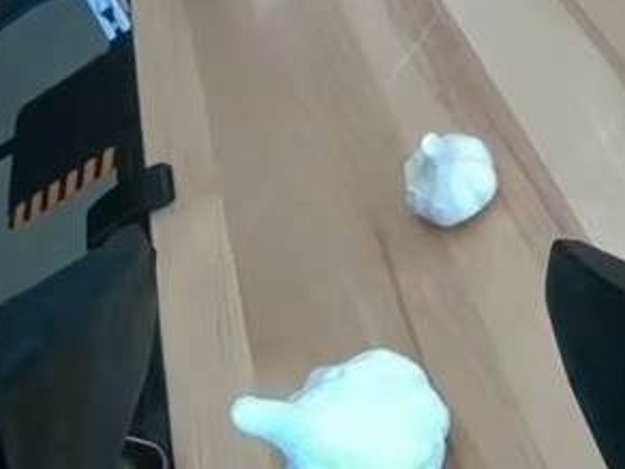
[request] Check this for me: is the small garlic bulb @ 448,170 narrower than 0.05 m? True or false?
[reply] true
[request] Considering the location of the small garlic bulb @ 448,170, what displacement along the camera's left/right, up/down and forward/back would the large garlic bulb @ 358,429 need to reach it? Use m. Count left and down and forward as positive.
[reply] -0.039, -0.074, +0.057
